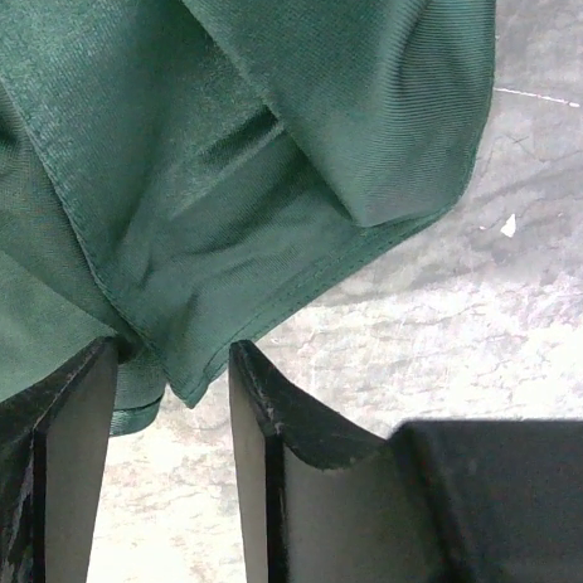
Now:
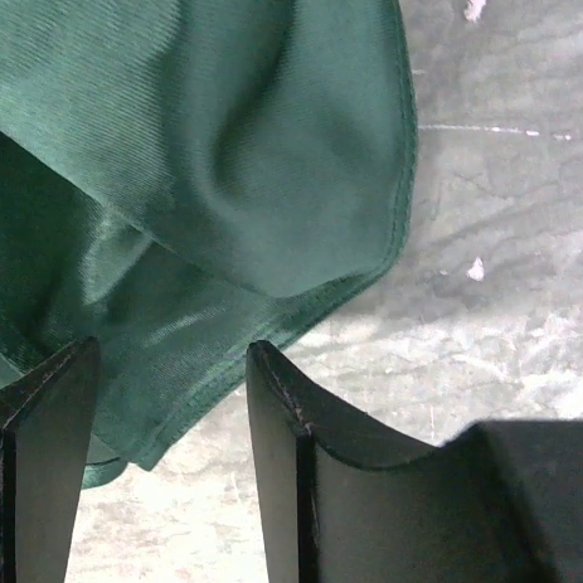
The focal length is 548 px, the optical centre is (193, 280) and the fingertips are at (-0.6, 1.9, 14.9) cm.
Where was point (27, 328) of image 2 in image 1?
[115, 239]
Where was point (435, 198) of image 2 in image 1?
[487, 156]
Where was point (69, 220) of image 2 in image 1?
[170, 124]
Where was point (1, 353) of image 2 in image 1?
[93, 265]
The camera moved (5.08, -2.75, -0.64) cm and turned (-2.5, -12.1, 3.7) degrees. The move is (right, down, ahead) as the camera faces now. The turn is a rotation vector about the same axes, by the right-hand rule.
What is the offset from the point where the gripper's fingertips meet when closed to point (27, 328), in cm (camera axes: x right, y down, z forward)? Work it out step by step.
Same point in image 1: (115, 239)
Lens distortion: small
With the camera's turn undone = (115, 239) rotated by (2.5, 12.1, -3.7) degrees = (228, 217)
Shift in x = 228 - 27 = 201 px
Pixels from centre = 228 - 193 = 35 px
Depth = (focal length · move right - pixels from centre · move ahead) / shift = (548 · 5.08 - 35 · (-0.64)) / 201 = (2783.84 - (-22.4)) / 201 = 2806.24 / 201 = 14.0 cm
Right of the camera = (x - centre x) · depth / focal length = (27 - 193) · 14.0 / 548 = -4.2 cm
Down from the camera = (y - centre y) · depth / focal length = (328 - 280) · 14.0 / 548 = 1.2 cm
From the fingertips = (right, down, depth) - fingertips = (-4.2, 1.2, 14.0) - (-0.6, 1.9, 14.9) = (-3.6, -0.7, -0.9) cm
Between the fingers? maybe
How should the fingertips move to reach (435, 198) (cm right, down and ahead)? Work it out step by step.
Same point in image 1: (487, 156)
Lens distortion: small
With the camera's turn undone = (487, 156) rotated by (2.5, 12.1, -3.7) degrees = (652, 83)
Shift in x = 652 - 435 = 217 px
Pixels from centre = 652 - 193 = 459 px
Depth = (focal length · move right - pixels from centre · move ahead) / shift = (548 · 5.08 - 459 · (-0.64)) / 217 = (2783.84 - (-293.76)) / 217 = 3077.6 / 217 = 14.2 cm
Right of the camera = (x - centre x) · depth / focal length = (435 - 193) · 14.2 / 548 = 6.3 cm
Down from the camera = (y - centre y) · depth / focal length = (198 - 280) · 14.2 / 548 = -2.1 cm
From the fingertips = (right, down, depth) - fingertips = (6.3, -2.1, 14.2) - (-0.6, 1.9, 14.9) = (6.9, -4.0, -0.7) cm
Between the fingers? no
